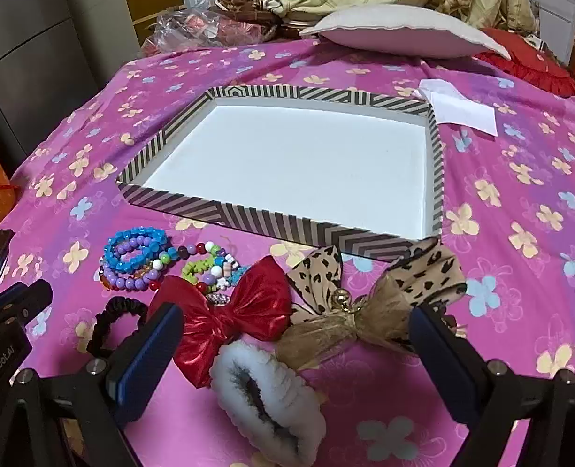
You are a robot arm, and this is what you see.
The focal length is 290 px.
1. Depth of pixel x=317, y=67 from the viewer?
It's about 49.2cm away.
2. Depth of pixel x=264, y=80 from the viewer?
It's about 47.9cm away.
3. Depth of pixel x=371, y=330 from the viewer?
It's about 15.2cm away.
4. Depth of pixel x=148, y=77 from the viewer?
It's about 59.6cm away.
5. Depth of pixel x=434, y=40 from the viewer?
It's about 41.2cm away.
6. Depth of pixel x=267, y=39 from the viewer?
It's about 76.2cm away.
